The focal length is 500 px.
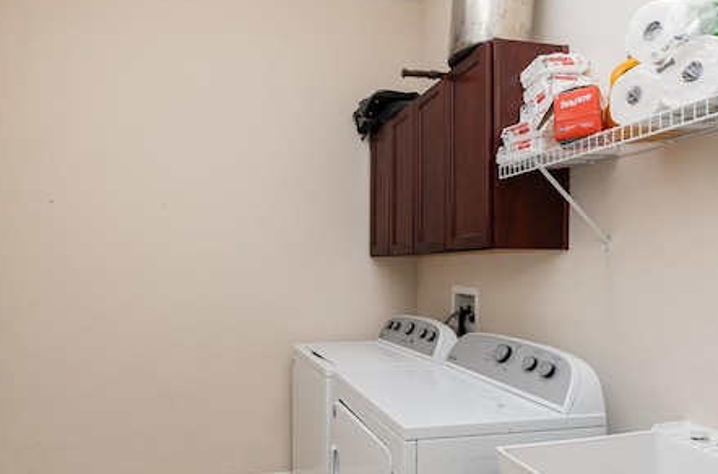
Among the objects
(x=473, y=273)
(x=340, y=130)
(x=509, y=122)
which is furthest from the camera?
(x=340, y=130)

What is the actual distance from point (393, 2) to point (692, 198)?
229cm

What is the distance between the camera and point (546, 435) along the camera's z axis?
147 cm

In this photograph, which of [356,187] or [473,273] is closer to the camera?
[473,273]

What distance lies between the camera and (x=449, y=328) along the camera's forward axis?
7.82ft

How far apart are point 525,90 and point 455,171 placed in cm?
41

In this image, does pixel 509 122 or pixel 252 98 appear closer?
pixel 509 122

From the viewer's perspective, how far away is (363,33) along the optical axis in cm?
307

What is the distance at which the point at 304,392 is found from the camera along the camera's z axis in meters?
2.44

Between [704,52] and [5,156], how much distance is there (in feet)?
9.38

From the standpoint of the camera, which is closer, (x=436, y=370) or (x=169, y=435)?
(x=436, y=370)

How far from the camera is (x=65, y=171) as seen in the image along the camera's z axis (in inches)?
99.6

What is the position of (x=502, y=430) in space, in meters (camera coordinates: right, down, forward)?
(0.40, 0.55, 1.43)

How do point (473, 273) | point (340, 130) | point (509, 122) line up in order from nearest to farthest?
point (509, 122) → point (473, 273) → point (340, 130)

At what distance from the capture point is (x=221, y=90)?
9.17 feet

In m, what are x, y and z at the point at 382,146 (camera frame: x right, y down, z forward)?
(0.13, -0.51, 2.85)

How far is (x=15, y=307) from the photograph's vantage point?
244cm

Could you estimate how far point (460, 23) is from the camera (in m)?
1.96

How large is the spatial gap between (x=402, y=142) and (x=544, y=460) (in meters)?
1.72

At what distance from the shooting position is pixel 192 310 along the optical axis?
270 centimetres

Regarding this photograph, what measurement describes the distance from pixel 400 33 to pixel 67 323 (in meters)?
2.55

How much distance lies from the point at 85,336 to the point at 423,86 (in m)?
2.38

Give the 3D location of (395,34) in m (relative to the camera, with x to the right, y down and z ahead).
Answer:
(0.22, -1.25, 3.14)
